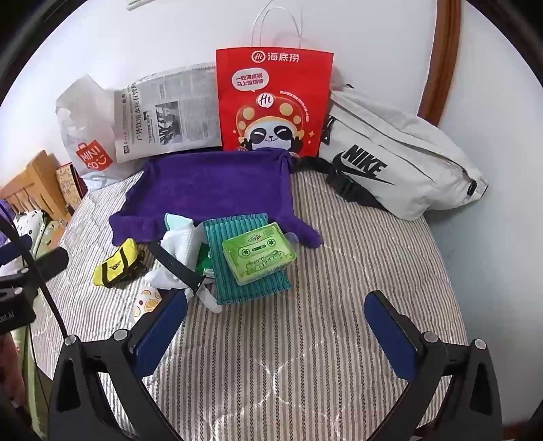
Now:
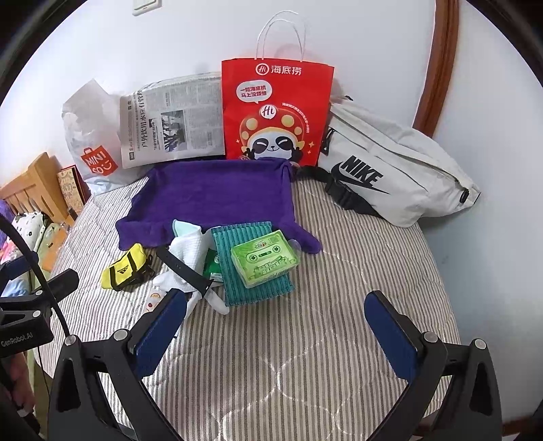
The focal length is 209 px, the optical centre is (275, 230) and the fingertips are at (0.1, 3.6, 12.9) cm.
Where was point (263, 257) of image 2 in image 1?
[256, 251]
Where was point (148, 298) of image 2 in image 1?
[139, 295]
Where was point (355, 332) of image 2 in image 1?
[357, 333]
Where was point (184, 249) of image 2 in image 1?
[175, 244]
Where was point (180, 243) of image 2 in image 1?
[172, 237]
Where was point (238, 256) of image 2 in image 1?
[229, 251]
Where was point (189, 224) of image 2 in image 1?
[182, 218]
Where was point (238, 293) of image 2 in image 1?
[230, 290]
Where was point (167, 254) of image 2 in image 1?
[159, 250]
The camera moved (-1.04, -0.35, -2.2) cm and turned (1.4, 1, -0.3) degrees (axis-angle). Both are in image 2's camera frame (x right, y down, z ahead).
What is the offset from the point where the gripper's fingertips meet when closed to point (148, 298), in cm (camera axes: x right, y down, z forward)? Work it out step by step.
Match in image 1: (139, 295)
Lens distortion: too large to triangulate
Depth by eye ≈ 26.4 cm
Right of the camera ≈ -19.5 cm
Down from the camera ≈ 10.4 cm
Offset = (right, down, depth) - fingertips = (-19.5, 10.4, 26.4) - (0.1, 3.6, 12.9) = (-19.6, 6.8, 13.5) cm
Between the fingers? no
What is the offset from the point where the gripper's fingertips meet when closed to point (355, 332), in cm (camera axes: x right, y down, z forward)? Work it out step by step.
Match in image 1: (357, 333)
Lens distortion: too large to triangulate
Depth by eye ≈ 26.8 cm
Right of the camera ≈ 11.8 cm
Down from the camera ≈ 15.2 cm
Offset = (right, down, depth) - fingertips = (11.8, 15.2, 26.8) - (0.1, 3.6, 12.9) = (11.7, 11.6, 13.9) cm
Between the fingers? no
